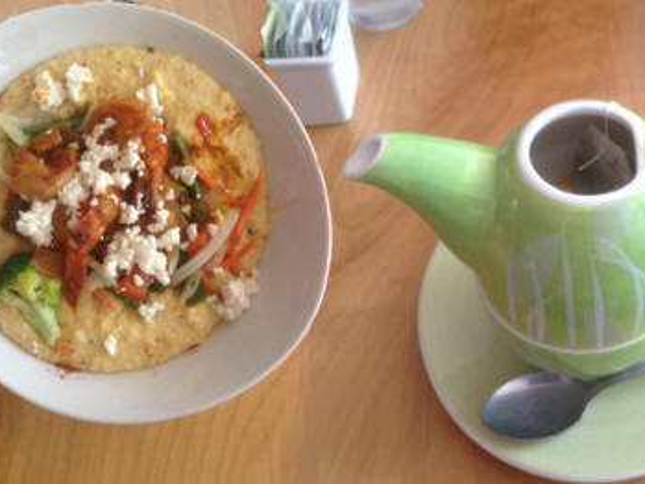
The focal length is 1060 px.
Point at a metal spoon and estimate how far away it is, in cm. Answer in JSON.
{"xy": [571, 396], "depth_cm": 48.0}
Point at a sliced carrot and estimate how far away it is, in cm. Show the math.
Location: (246, 211)
Endpoints: (231, 248), (261, 174)
Size in the image = sqrt((261 - 231)**2 + (248 - 174)**2) = 80 px
True size ~ 3.9 cm
Depth = focal length * true size / size in the image = 1060 * 3.9 / 80 = 51.7 cm
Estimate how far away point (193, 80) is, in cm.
52.1
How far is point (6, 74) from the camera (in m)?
0.514
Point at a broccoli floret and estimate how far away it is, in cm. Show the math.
Location: (28, 294)
Endpoints: (4, 263), (60, 333)
Size in the image = sqrt((60 - 4)**2 + (333 - 263)**2) = 90 px
True size ~ 4.2 cm
Depth = focal length * true size / size in the image = 1060 * 4.2 / 90 = 49.5 cm
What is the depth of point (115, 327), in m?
0.514
